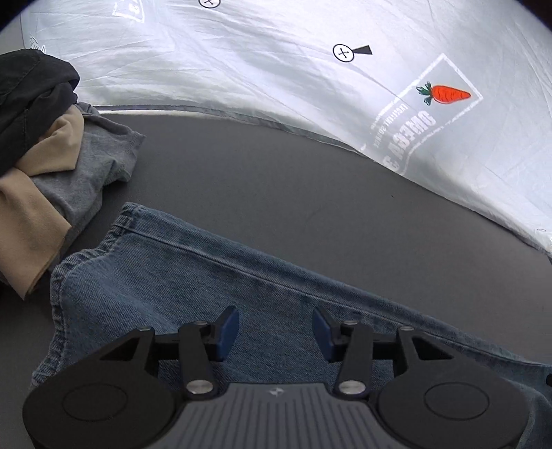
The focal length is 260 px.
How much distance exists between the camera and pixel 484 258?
299mm

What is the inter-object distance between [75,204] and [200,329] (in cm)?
16.0

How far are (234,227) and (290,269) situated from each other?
6.8cm

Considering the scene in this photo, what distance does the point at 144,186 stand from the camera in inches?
9.42

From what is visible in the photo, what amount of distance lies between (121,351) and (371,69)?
36.4cm

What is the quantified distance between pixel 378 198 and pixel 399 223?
0.143 feet

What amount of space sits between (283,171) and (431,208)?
0.230 m

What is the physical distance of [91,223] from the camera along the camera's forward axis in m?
0.199

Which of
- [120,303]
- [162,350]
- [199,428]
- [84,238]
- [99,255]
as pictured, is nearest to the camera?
[199,428]

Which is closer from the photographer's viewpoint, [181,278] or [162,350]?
[162,350]

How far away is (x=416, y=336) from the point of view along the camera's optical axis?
8.5cm

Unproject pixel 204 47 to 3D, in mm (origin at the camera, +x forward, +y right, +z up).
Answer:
(262, -98, 278)

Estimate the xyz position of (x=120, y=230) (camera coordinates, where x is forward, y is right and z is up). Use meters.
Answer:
(0.191, -0.133, 0.017)

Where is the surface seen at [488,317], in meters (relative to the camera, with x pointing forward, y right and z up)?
(0.235, 0.274, -0.087)

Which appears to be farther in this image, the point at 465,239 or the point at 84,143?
the point at 465,239

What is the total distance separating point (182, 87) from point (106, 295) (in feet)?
1.099

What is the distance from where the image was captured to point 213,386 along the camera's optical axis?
61 mm

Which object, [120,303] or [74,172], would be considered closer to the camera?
[120,303]

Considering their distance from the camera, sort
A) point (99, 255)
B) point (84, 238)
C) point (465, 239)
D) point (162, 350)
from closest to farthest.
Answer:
point (162, 350) < point (99, 255) < point (84, 238) < point (465, 239)

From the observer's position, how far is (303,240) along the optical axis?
24.1cm

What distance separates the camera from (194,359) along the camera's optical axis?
0.074 meters

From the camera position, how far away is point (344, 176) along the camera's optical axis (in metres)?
0.319

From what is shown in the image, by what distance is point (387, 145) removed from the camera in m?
0.332
